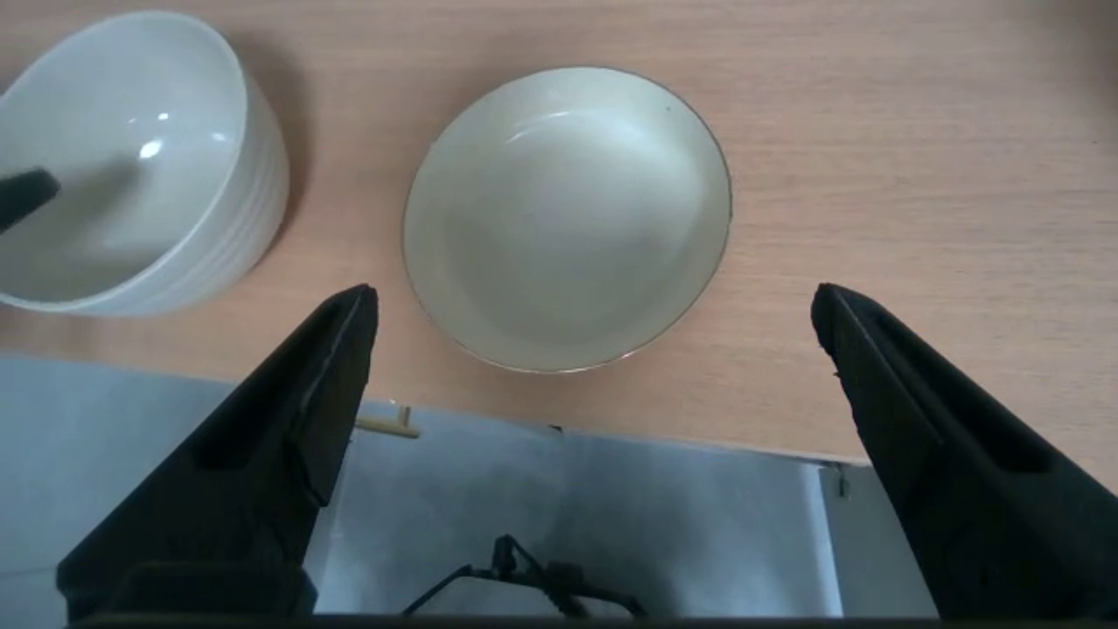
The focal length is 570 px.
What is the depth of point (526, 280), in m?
0.239
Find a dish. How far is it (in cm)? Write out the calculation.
Location: (568, 219)
Edge pixels: (404, 220), (731, 220)
Apparent span = 731 - 404 = 327 px
True span ≈ 14.2 cm
Depth = focal length · true span / apparent span = 570 · 14.2 / 327 = 24.8 cm
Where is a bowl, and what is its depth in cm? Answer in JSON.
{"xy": [123, 166], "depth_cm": 30.3}
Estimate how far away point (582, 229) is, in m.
0.243
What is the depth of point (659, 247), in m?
0.232
